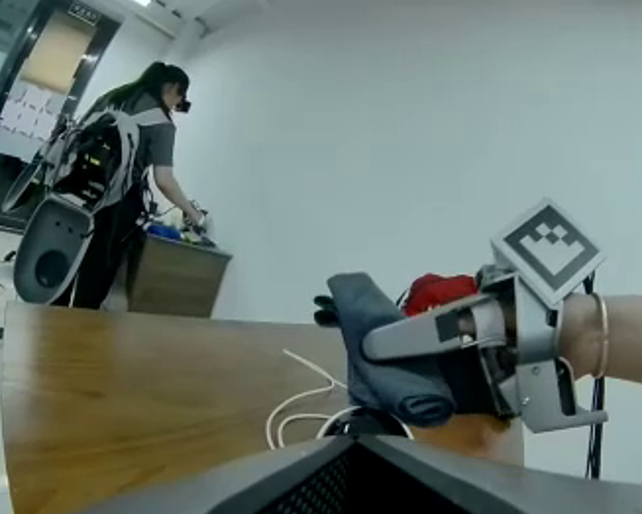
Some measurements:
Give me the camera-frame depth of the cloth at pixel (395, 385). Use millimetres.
195
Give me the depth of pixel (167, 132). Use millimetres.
1274
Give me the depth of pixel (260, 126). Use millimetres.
1731
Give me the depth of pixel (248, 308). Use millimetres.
1441
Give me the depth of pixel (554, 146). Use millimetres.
825
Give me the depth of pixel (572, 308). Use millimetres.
158
